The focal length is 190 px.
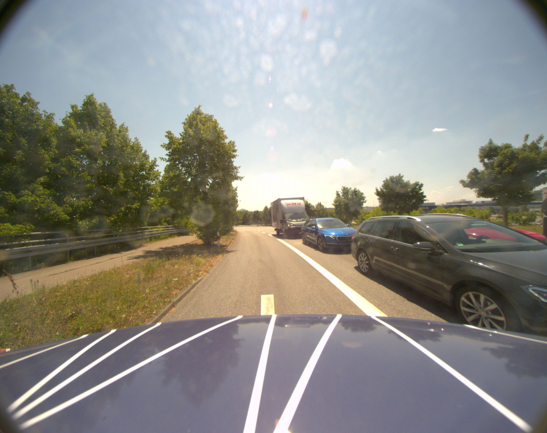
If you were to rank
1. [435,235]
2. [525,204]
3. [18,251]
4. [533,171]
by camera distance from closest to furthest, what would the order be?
1. [435,235]
2. [18,251]
3. [533,171]
4. [525,204]

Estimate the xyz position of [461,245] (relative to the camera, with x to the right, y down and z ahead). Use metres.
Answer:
(3.69, 0.53, 3.80)

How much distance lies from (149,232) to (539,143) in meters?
33.1

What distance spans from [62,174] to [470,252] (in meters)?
13.9

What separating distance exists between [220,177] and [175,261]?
5231 mm

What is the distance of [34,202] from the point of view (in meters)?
6.54

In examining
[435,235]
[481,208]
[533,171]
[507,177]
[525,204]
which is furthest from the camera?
[481,208]

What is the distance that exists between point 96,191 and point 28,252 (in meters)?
4.50

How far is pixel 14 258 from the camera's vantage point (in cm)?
583

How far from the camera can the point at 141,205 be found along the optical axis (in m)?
11.6

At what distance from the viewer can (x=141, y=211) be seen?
11.5 meters

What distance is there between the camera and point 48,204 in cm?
714

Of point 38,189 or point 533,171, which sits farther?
point 533,171

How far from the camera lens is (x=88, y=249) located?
848 cm

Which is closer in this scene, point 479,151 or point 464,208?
point 479,151

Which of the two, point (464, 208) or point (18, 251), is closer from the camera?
point (18, 251)

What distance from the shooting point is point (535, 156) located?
16.3 m

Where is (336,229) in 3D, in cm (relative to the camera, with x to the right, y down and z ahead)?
(286, 52, 892)

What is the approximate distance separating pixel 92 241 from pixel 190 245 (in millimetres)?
4841

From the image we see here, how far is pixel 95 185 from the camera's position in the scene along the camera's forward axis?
35.8 ft

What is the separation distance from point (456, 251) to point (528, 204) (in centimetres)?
3268

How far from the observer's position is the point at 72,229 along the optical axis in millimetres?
7934

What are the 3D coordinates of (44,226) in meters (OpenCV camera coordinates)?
(-9.35, 0.34, 7.81)
